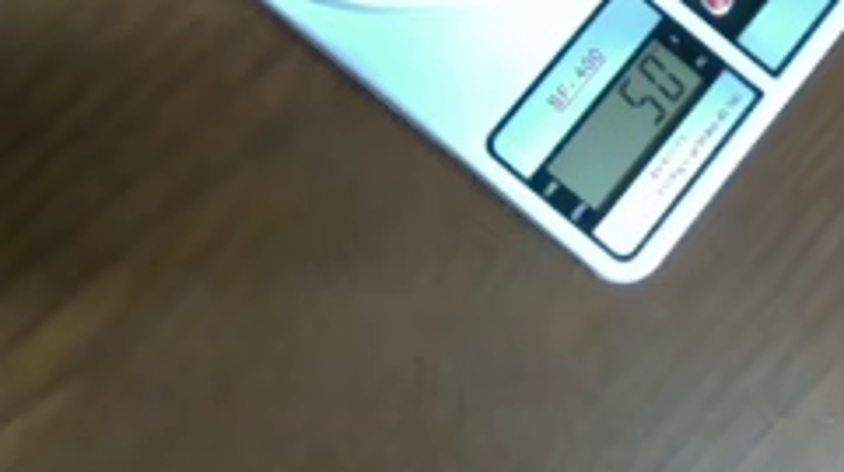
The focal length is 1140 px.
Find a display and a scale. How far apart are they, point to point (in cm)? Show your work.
Display: at (639, 110), depth: about 34.0 cm
Scale: at (590, 36), depth: about 34.2 cm
Difference across the image: about 2.6 cm
Depth difference = 34.2 - 34.0 = 0.2 cm
Distance = sqrt(difference across the image^2 + depth difference^2) = sqrt(2.6^2 + 0.2^2) = 2.6 cm
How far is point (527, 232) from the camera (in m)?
0.350
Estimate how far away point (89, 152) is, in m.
0.356
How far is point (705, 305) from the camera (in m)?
0.346
